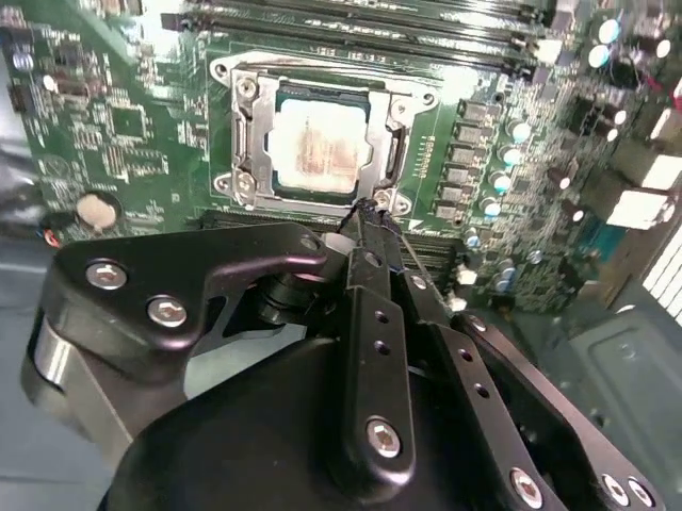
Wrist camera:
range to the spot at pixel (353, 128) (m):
0.193
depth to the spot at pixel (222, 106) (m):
0.196
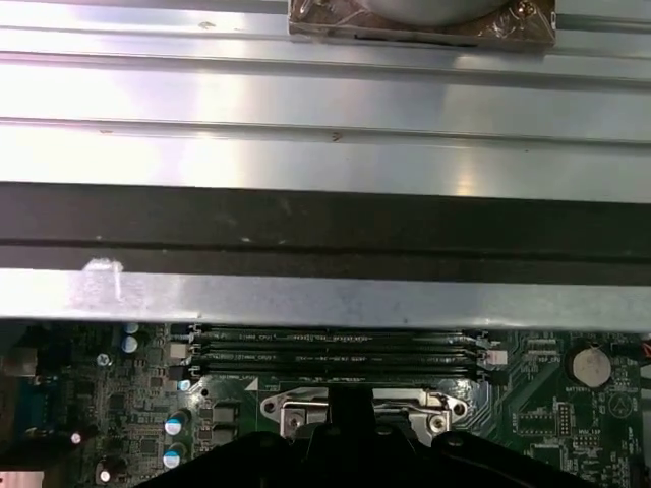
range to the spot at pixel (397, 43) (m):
0.242
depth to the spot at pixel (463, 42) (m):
0.239
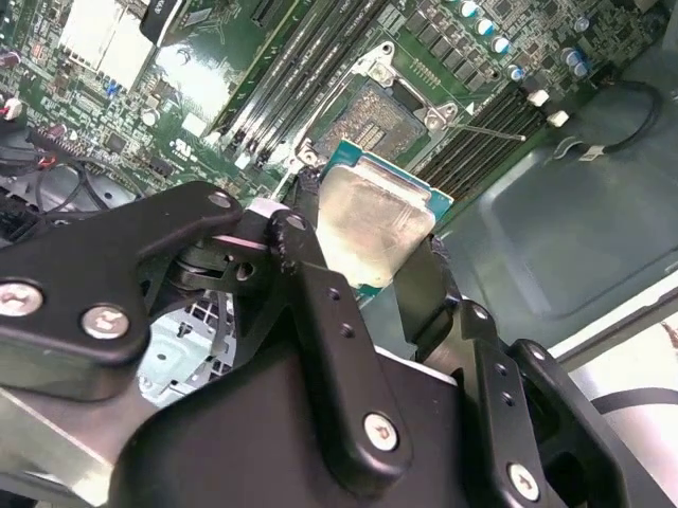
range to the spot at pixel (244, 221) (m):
0.111
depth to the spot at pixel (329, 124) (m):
0.273
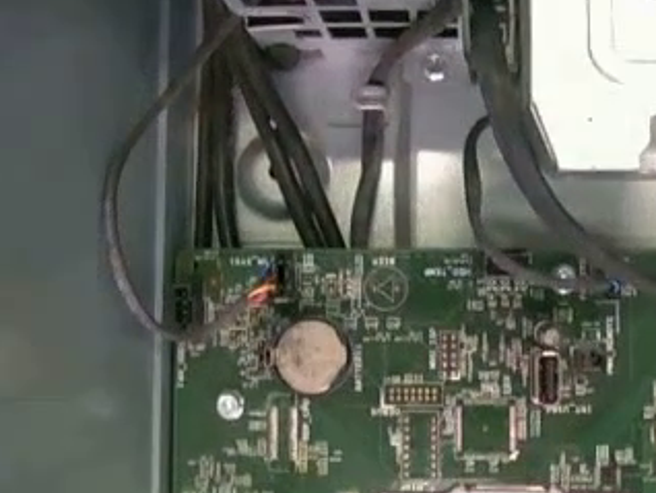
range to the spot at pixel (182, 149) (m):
0.254
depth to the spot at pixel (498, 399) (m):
0.225
